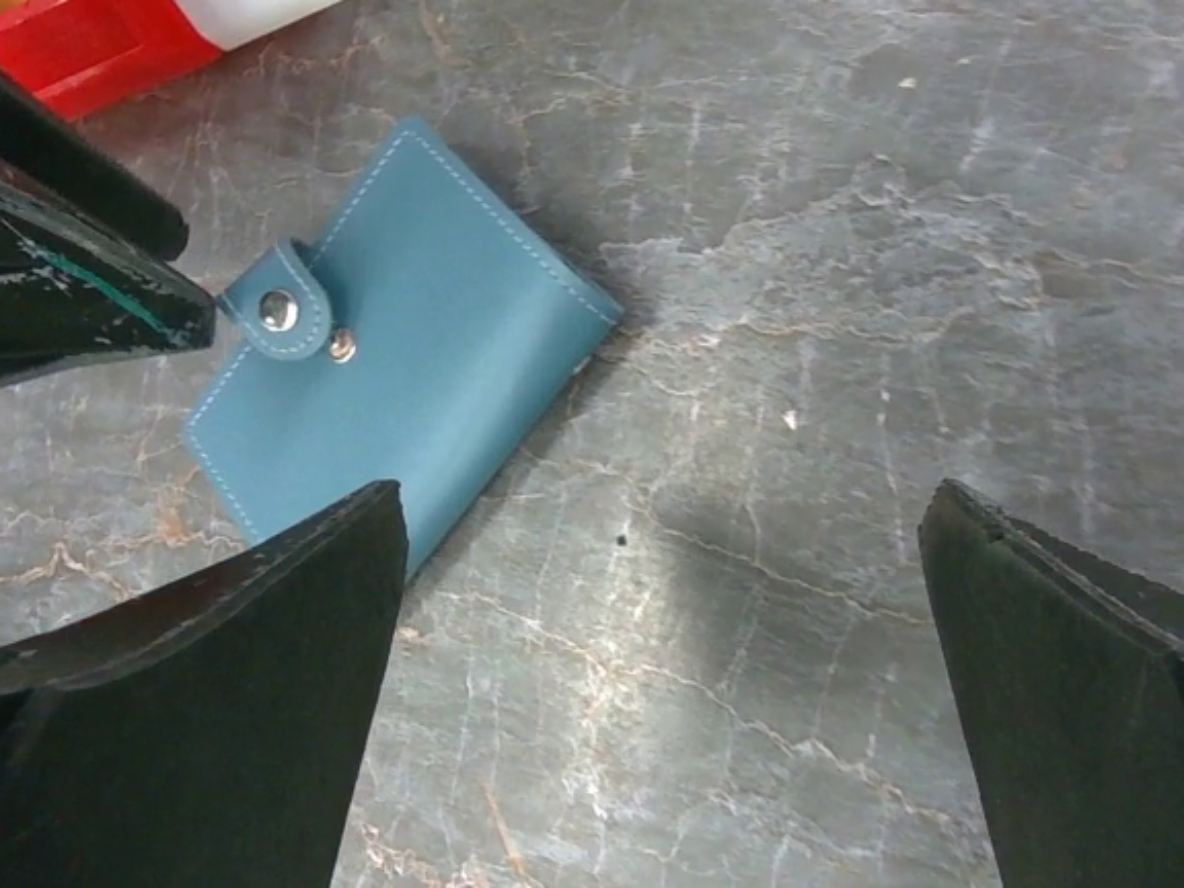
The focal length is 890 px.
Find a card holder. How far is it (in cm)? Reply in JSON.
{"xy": [424, 323], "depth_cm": 20.1}
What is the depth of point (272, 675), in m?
0.098
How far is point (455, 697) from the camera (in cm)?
21.2
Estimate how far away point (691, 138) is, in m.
0.204
